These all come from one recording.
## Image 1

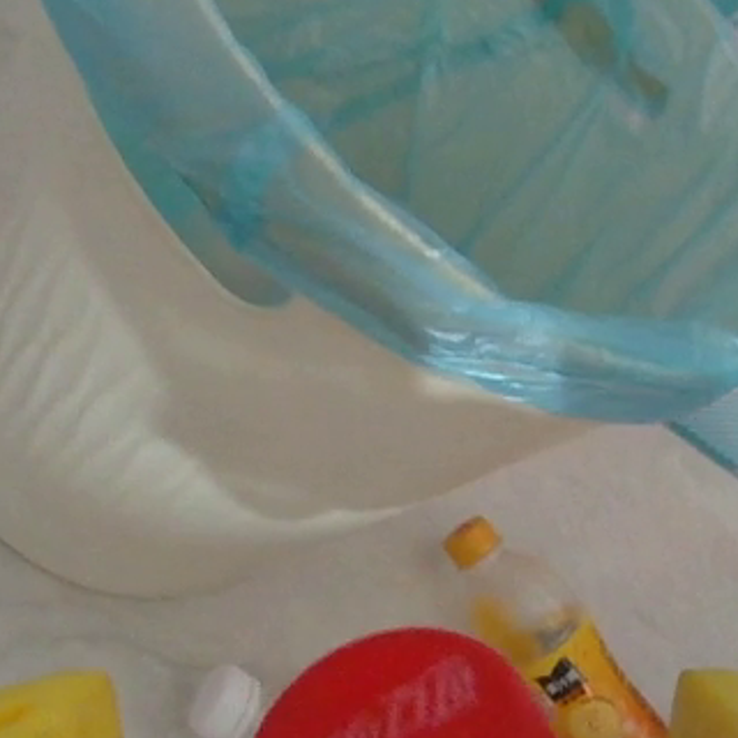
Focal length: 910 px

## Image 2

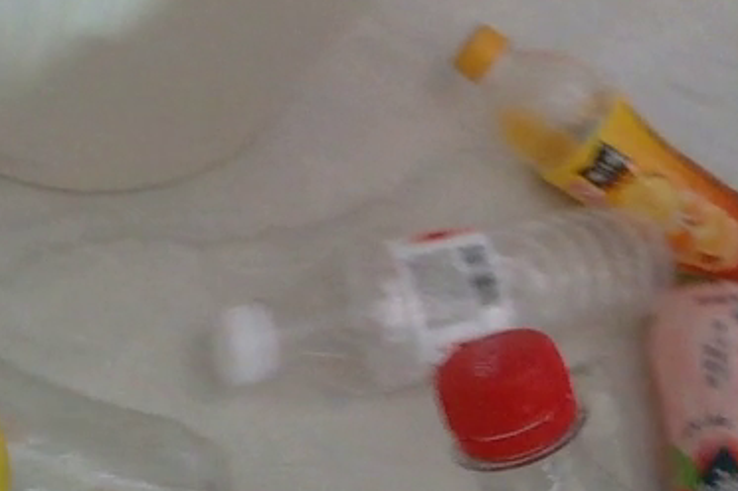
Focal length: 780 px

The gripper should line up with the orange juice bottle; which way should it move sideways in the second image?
Right
